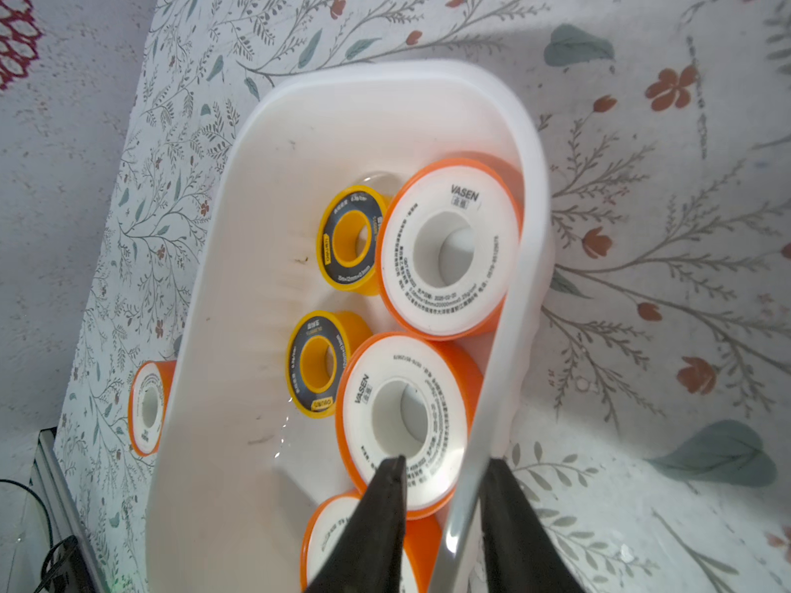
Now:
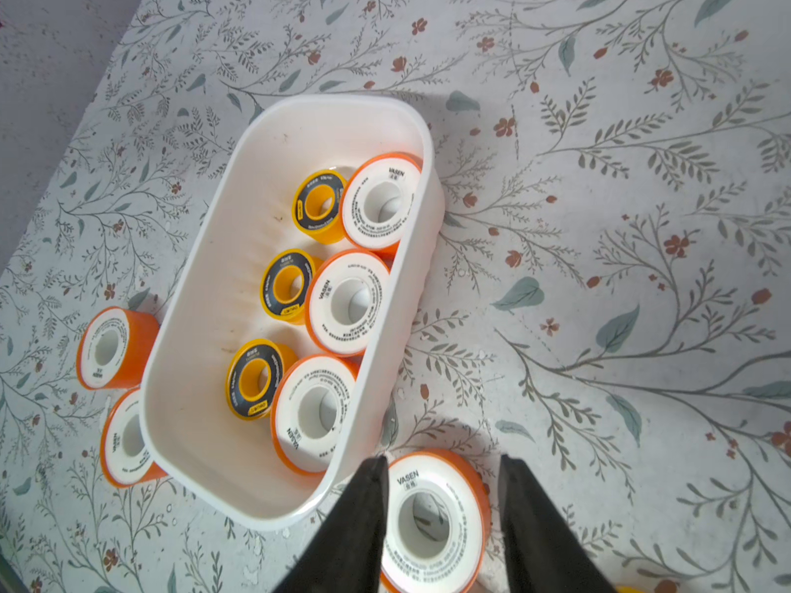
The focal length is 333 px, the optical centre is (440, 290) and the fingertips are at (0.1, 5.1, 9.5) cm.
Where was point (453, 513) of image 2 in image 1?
out of view
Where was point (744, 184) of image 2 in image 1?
out of view
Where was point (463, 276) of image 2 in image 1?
[586, 392]
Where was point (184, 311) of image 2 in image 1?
[187, 400]
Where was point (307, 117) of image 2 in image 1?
[318, 110]
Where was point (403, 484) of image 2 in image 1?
out of view
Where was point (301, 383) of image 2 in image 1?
[335, 531]
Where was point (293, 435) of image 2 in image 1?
out of view
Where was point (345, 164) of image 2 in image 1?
[388, 169]
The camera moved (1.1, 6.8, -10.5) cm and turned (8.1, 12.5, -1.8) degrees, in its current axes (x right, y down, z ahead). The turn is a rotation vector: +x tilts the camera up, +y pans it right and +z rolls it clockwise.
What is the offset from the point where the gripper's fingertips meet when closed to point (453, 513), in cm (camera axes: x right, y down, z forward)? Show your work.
Match in image 1: out of view, so can't triangulate
Depth by eye ≈ 18.7 cm
Right of the camera ≈ 0.7 cm
Down from the camera ≈ 11.8 cm
From the fingertips = (right, down, depth) - fingertips = (0.7, 11.8, 18.7) - (0.1, 5.1, 9.5) = (0.6, 6.7, 9.2) cm
Between the fingers? no
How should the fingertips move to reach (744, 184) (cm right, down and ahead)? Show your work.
Match in image 1: out of view, so can't triangulate
Depth by eye ≈ 20.0 cm
Right of the camera ≈ 18.3 cm
Down from the camera ≈ -5.9 cm
From the fingertips = (right, down, depth) - fingertips = (18.3, -5.9, 20.0) - (0.1, 5.1, 9.5) = (18.2, -11.0, 10.5) cm
Between the fingers? no
